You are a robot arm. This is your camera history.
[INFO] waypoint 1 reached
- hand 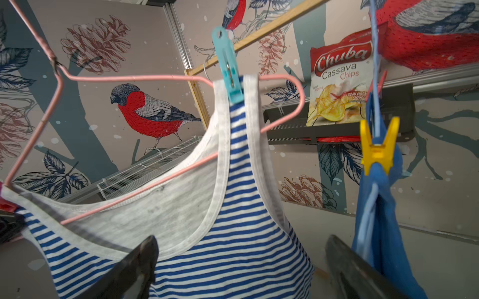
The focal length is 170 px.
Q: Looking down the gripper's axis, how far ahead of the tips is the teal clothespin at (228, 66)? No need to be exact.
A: 11 centimeters
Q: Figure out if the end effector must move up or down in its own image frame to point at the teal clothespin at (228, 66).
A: up
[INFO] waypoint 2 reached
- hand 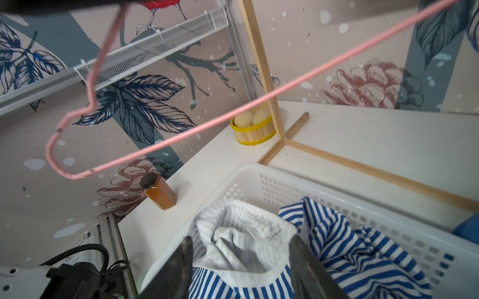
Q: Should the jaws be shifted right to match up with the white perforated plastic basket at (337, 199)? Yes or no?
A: yes
